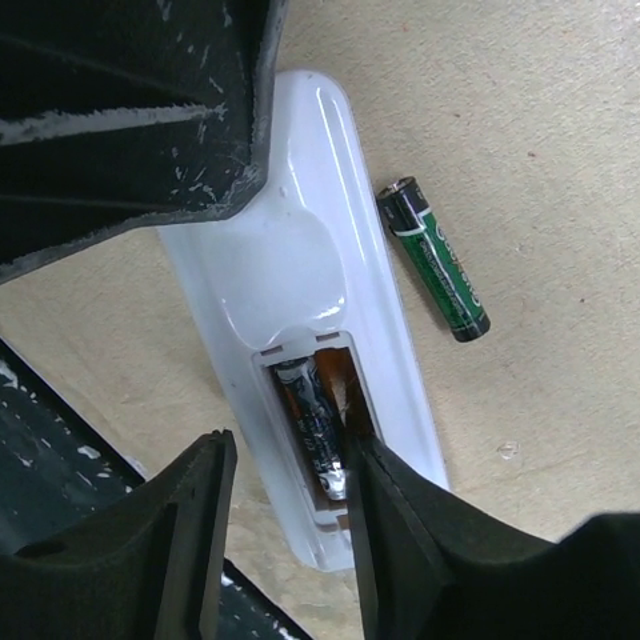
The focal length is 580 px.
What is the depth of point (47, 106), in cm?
5.6
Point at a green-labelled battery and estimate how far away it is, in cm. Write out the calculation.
Location: (400, 200)
Opposite edges: (392, 184), (475, 337)
Size in pixels = √((475 − 392)² + (337 − 184)²) = 174 px
Actual size ≈ 4.2 cm
Distance = focal length × actual size / size in pixels = 580 × 4.2 / 174 = 14.0 cm
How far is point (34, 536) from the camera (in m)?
0.19
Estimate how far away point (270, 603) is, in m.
0.20
